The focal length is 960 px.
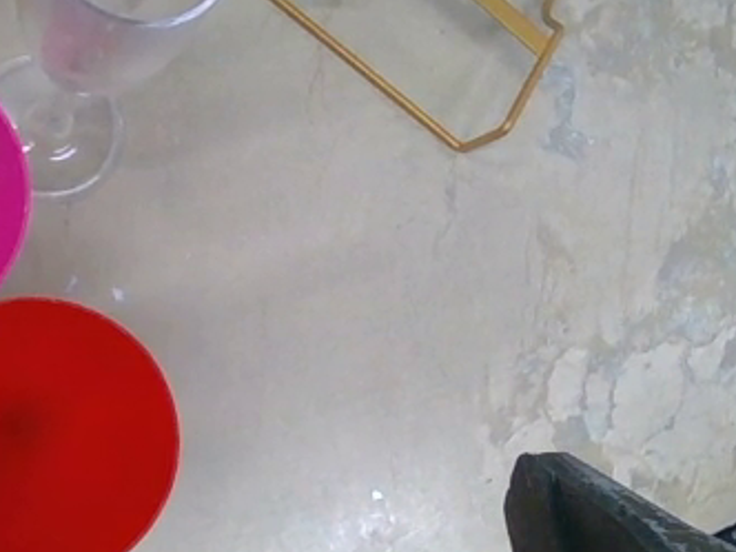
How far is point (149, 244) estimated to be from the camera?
1.471ft

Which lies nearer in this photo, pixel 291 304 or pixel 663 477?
pixel 291 304

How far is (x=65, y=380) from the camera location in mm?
286

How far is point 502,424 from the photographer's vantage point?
20.48 inches

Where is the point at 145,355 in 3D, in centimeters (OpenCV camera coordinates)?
(-6.6, 2.3, 27.4)

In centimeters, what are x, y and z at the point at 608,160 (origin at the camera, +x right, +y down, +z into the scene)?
(13.8, -6.6, 57.0)

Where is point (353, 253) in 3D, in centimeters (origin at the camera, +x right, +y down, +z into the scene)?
(-0.9, -1.1, 49.4)

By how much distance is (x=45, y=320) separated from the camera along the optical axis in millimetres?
272

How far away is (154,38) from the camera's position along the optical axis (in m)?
0.252

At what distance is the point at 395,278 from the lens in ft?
1.649

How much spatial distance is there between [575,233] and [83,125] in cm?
27.9

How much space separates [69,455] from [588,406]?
340mm

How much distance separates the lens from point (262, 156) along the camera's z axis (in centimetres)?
47.8

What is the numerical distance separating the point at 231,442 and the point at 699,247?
0.314 metres

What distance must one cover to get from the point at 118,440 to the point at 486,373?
27.5 centimetres

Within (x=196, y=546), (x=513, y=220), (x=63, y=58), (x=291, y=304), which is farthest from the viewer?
(x=513, y=220)

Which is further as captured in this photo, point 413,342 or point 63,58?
point 413,342

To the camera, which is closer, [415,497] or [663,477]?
[415,497]

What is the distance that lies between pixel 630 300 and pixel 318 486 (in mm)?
219

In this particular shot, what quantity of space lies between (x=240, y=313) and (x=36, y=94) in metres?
0.141

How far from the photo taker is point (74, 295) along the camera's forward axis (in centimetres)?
43.0

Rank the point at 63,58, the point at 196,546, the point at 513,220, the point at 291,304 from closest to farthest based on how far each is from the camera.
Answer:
the point at 63,58
the point at 196,546
the point at 291,304
the point at 513,220

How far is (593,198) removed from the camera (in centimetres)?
56.2
